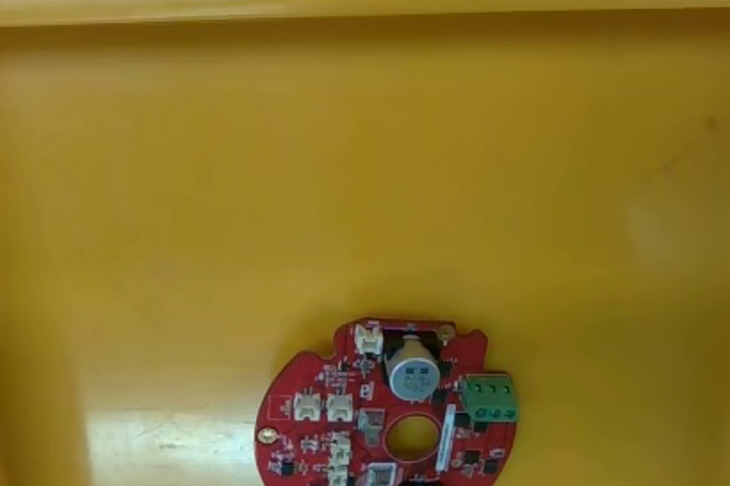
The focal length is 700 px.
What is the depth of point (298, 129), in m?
0.215
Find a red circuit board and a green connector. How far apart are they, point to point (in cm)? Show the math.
Red circuit board: pixel (294, 453), depth ≈ 23.7 cm
Green connector: pixel (490, 397), depth ≈ 23.4 cm
Gap in the image plane ≈ 6.9 cm
Depth gap = 23.7 - 23.4 = 0.3 cm
Total distance = √(gap in the image plane² + depth gap²) = √(6.9² + 0.3²) = 6.9 cm
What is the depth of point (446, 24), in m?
0.206
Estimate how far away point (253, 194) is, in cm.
22.2
